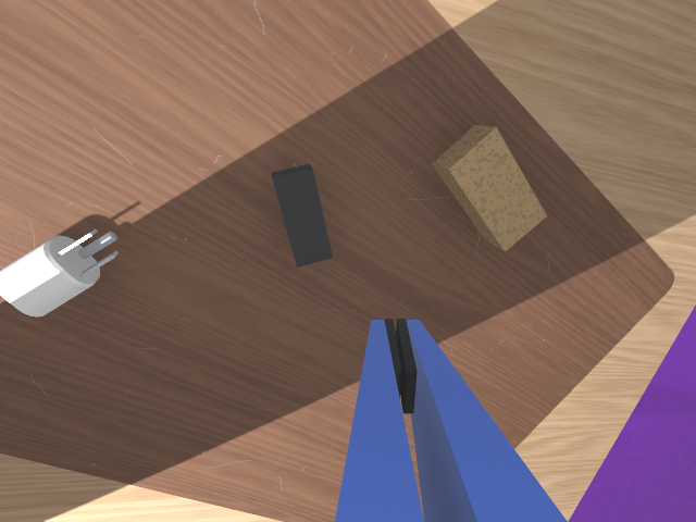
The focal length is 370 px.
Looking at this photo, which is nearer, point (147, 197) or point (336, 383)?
point (147, 197)

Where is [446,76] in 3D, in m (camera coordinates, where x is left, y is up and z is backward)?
(-0.051, 0.095, -0.190)

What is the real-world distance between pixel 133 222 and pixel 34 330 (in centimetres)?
8.0

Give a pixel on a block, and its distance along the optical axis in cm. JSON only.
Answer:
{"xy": [302, 214], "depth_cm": 18.6}

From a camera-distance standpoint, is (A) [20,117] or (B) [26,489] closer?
(A) [20,117]

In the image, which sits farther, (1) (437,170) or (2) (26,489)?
(2) (26,489)

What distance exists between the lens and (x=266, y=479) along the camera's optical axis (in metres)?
0.271

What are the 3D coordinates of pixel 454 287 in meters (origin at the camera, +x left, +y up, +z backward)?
(-0.070, -0.017, -0.242)

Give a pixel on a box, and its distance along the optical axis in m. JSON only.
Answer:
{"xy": [491, 186], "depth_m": 0.194}

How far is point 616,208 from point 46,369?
0.361 meters

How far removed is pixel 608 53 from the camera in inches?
8.06

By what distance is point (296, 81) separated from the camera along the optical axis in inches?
6.89

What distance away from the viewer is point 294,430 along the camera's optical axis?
0.258 metres

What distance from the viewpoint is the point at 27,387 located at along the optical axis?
204 millimetres

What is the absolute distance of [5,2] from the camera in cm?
14.3

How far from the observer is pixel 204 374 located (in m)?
0.225

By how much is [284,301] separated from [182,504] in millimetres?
175

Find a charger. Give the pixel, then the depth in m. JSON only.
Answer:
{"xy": [53, 273], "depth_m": 0.159}

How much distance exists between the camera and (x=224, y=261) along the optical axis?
0.201 meters

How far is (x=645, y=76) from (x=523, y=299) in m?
0.150
